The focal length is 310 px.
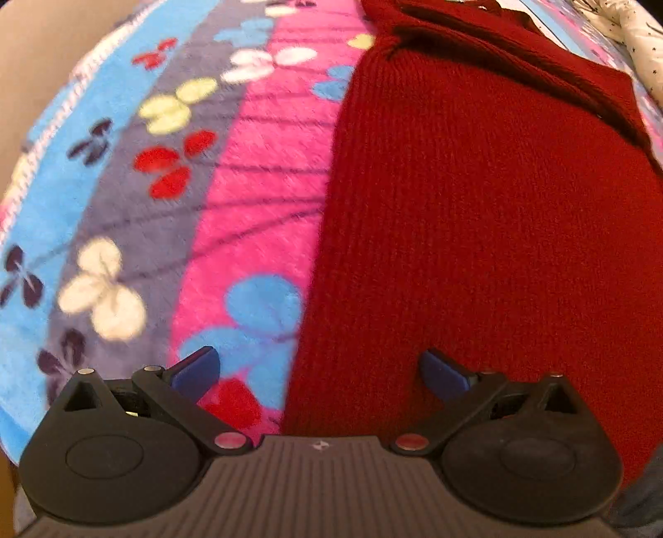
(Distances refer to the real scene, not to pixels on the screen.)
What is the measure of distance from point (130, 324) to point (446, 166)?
212 millimetres

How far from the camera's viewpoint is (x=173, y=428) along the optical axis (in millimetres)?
60

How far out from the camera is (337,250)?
0.152 m

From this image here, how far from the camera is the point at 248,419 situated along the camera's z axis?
14.3cm

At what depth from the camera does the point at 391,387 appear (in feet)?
0.444

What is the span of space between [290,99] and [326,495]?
0.235 m

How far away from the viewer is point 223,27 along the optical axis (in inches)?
9.63

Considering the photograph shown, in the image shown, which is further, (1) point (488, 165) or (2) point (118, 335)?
(1) point (488, 165)

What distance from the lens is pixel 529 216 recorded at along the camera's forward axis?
0.171m

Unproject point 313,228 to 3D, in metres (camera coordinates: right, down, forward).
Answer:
(-0.005, -0.027, 0.171)

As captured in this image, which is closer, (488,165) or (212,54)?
(488,165)

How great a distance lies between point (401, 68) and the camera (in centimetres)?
20.5

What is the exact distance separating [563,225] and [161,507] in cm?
25.6

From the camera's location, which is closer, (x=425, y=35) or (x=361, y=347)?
(x=361, y=347)

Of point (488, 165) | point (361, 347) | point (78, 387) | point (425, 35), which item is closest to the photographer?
point (78, 387)

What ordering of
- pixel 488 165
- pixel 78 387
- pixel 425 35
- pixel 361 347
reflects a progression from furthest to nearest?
pixel 425 35
pixel 488 165
pixel 361 347
pixel 78 387

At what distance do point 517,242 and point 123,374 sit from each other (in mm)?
247

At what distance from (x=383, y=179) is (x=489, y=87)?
0.173m

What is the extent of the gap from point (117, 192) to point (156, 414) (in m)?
0.167

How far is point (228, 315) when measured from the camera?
0.508ft

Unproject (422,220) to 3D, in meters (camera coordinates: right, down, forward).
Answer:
(0.055, -0.031, 0.162)

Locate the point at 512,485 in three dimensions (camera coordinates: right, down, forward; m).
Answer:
(0.036, 0.040, 0.040)

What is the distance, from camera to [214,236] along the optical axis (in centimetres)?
16.6
